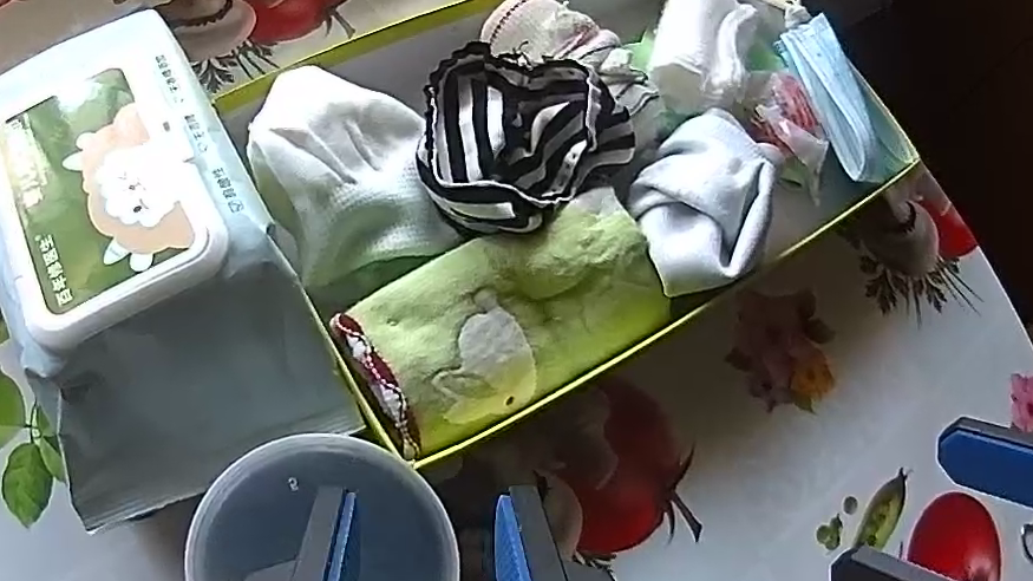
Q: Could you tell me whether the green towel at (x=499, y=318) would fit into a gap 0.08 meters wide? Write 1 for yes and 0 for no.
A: 1
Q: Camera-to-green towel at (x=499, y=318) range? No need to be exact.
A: 0.23 meters
